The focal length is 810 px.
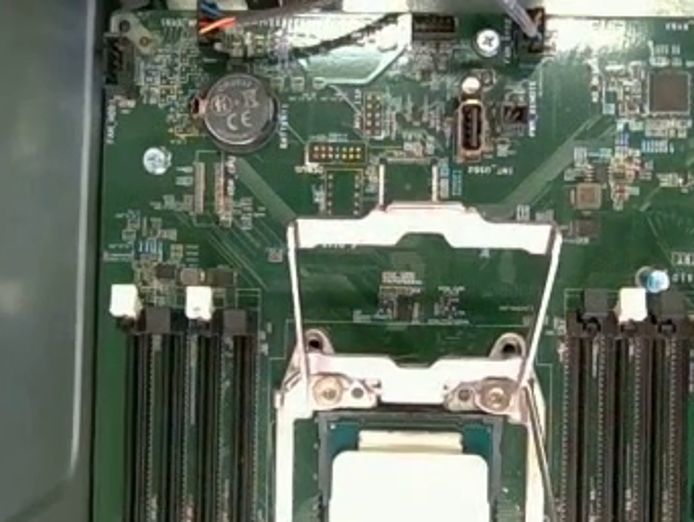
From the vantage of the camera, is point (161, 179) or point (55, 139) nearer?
point (55, 139)

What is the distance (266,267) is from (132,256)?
3.9cm

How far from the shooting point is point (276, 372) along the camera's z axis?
230mm

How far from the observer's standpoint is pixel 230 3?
0.250 metres

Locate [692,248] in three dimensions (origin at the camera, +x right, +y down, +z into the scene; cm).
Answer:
(9.8, -0.3, 22.5)

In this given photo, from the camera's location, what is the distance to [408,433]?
0.221 meters

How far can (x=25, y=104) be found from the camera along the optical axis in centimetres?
19.1

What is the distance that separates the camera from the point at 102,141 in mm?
236

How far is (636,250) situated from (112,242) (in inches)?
5.88

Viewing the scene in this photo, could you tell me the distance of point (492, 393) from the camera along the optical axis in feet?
0.727

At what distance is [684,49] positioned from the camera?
0.743 feet

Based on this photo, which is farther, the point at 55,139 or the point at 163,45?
the point at 163,45

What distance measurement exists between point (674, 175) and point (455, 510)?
112 mm

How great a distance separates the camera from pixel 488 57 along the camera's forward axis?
0.229 metres

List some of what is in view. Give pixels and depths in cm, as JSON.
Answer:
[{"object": "cpu", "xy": [404, 498], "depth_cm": 21.9}, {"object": "cover", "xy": [481, 230], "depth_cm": 17.8}]

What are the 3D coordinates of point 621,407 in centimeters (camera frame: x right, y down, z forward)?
(7.6, 4.0, 22.2)

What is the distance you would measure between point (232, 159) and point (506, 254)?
83 millimetres

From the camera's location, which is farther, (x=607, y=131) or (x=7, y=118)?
(x=607, y=131)
